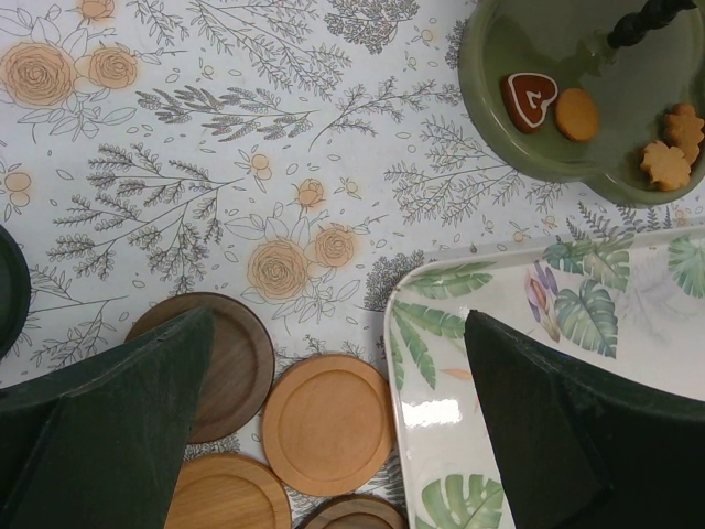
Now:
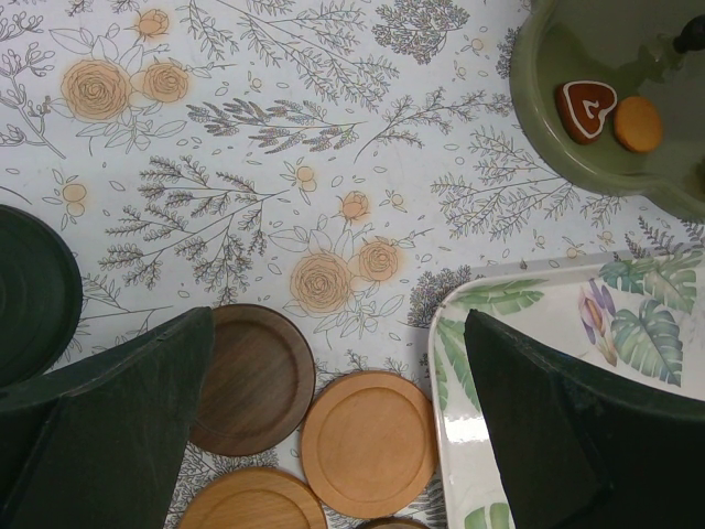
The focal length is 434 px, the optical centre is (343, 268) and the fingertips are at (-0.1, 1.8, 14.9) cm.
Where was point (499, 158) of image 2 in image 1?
[449, 146]
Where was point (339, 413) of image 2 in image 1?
[299, 397]
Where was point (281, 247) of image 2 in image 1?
[237, 235]
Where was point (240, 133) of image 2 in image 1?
[193, 121]
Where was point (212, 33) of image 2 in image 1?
[160, 18]
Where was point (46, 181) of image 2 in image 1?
out of view
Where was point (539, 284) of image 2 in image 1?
[488, 267]
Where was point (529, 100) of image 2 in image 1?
[476, 91]
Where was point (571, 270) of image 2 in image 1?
[517, 253]
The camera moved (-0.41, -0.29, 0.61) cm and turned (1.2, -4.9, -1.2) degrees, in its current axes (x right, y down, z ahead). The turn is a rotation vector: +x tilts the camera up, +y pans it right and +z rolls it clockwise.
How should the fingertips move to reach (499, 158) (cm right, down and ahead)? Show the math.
Match in image 1: (449, 146)
Lens distortion: small
Corrected for the turn = (449, 146) rotated by (-1.2, 4.9, 1.2) degrees = (491, 155)
Shift in x = 491 - 499 = -8 px, too small to triangulate
Depth ≈ 30.9 cm
Right of the camera = (x - centre x) * depth / focal length = (499 - 343) * 30.9 / 434 = 11.1 cm
Down from the camera = (y - centre y) * depth / focal length = (158 - 268) * 30.9 / 434 = -7.8 cm
Offset = (right, down, depth) - fingertips = (11.1, -7.8, 30.9) - (-0.1, 1.8, 14.9) = (11.2, -9.6, 16.0) cm
Between the fingers? no
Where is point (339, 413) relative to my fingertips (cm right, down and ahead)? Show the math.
Match in image 1: (299, 397)
Lens distortion: small
Corrected for the turn = (299, 397) rotated by (-1.2, 4.9, 1.2) degrees = (333, 406)
Shift in y = 406 - 413 = -7 px, too small to triangulate
Depth ≈ 26.6 cm
Right of the camera = (x - centre x) * depth / focal length = (339 - 343) * 26.6 / 434 = -0.2 cm
Down from the camera = (y - centre y) * depth / focal length = (413 - 268) * 26.6 / 434 = 8.9 cm
Offset = (right, down, depth) - fingertips = (-0.2, 8.9, 26.6) - (-0.1, 1.8, 14.9) = (-0.1, 7.1, 11.7) cm
Between the fingers? no
